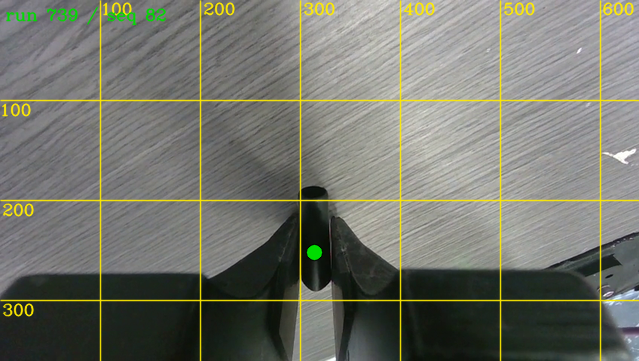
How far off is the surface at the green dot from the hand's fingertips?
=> The separation between the fingertips and the surface at the green dot measures 0.028 meters.
